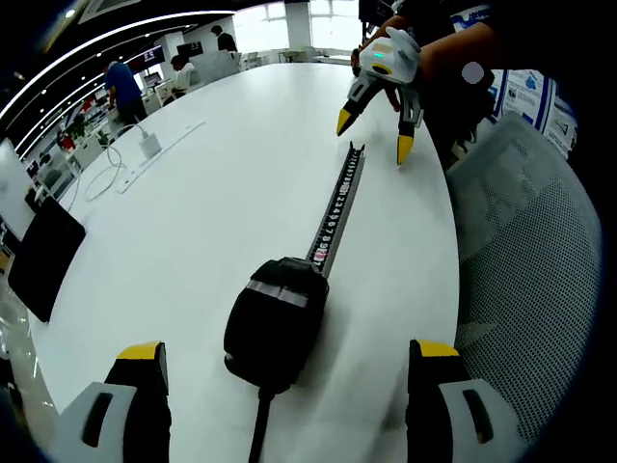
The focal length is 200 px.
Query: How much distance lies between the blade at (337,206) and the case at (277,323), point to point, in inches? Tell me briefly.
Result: Just about 6.6 inches.
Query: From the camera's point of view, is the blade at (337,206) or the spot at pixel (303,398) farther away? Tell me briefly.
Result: The blade at (337,206), I'd say.
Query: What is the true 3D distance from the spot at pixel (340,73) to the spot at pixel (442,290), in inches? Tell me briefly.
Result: 47.3 inches or so.
